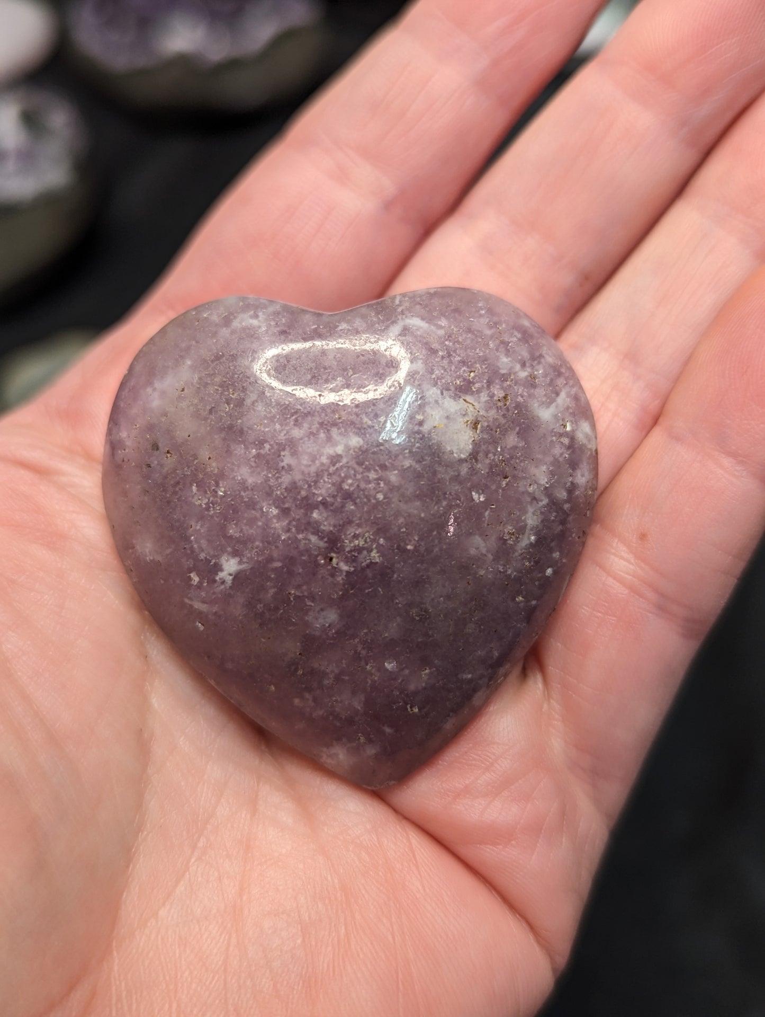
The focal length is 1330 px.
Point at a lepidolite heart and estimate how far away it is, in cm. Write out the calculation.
Location: (351, 509)
Edges: (108, 451), (575, 562)
Apparent span = √((575 − 108)² + (562 − 451)²) = 480 px
Actual span ≈ 5.5 cm
Depth = focal length × actual span ÷ apparent span = 1330 × 5.5 ÷ 480 = 15.2 cm
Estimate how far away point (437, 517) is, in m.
0.150
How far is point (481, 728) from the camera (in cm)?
15.9
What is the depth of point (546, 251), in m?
0.178
